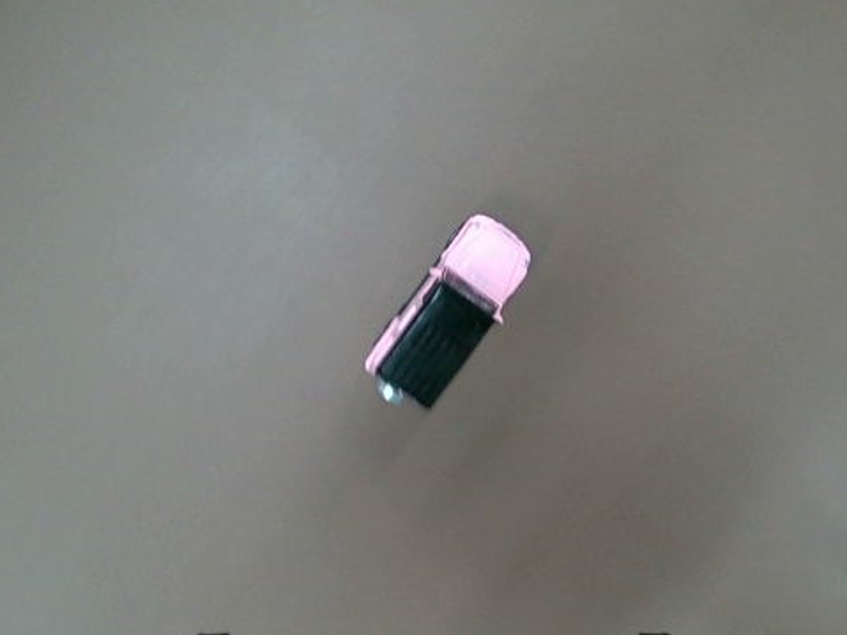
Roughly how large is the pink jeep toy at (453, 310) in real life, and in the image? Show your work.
Real size ≈ 13.4 cm
Opposite edges: (387, 401), (510, 233)
Size in the image = √((510 − 387)² + (401 − 233)²) = 208 px
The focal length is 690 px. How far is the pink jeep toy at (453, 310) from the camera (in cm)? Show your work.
Distance from the camera = focal length × real size / size in the image = 690 × 13.4 / 208 = 44.5 cm
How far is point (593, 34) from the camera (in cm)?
43.8
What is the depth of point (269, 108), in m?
0.42
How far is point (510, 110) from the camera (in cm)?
44.1
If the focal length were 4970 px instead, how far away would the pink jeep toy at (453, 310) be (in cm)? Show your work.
Distance from the camera = focal length × real size / size in the image = 4970 × 13.4 / 208 = 320.2 cm
